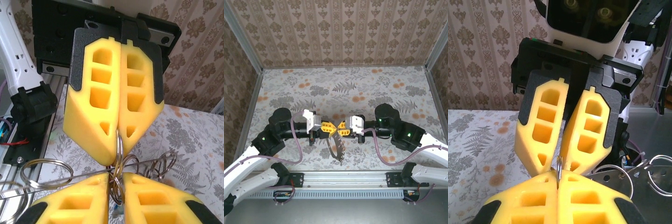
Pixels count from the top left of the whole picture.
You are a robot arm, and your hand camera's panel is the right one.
[request] If you measured from the camera, how much farther would the point at (458,71) be than the point at (525,52) (millimetres)?
[reply] 630 millimeters.
[request] Work out how far the point at (525,52) is from the point at (622,165). Report lengths in millimetres.
[reply] 470 millimeters.
[request] What depth would a depth sensor at the camera report for the point at (575,12) (millimetres)?
[reply] 103 millimeters.
[request] If I drew a straight line from the point at (589,135) to the point at (458,71), how long would it be (millimetres)?
[reply] 813 millimeters.
[request] From this vantage point, how far off is the point at (622,165) (millimetres)?
[reply] 510 millimeters.
[request] Find the distance between the point at (589,135) and the camera. Report lengths in millimetres.
[reply] 110 millimeters.
[request] Camera-to-point at (603,107) range (millimetres)?
[reply] 118 millimeters.
[request] I want to know how far the point at (660,28) is from the camera. Report lengths in millimetres.
[reply] 407 millimeters.
